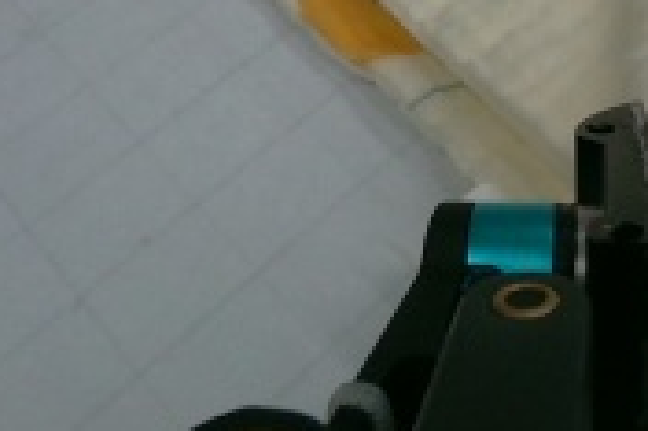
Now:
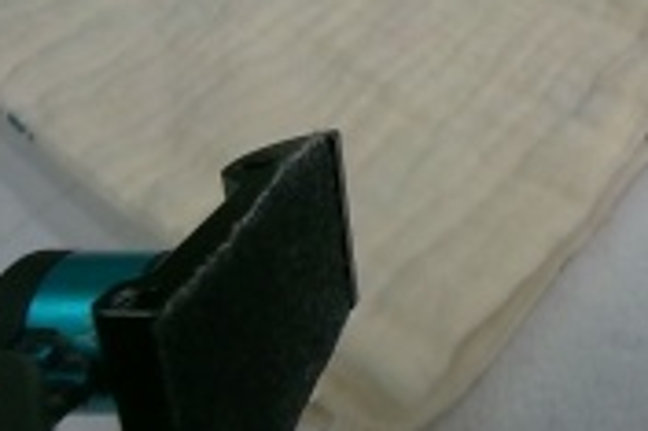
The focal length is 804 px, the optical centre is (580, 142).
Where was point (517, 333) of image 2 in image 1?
out of view
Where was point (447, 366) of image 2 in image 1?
out of view
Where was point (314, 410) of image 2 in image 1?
hidden
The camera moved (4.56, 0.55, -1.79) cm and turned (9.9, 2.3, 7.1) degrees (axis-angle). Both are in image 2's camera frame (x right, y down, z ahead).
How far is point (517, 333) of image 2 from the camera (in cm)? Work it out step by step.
Same point in image 1: out of view, so can't triangulate
Estimated depth ≈ 15.1 cm
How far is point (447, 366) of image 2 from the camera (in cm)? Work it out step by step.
Same point in image 1: out of view, so can't triangulate
Estimated depth ≈ 14.1 cm
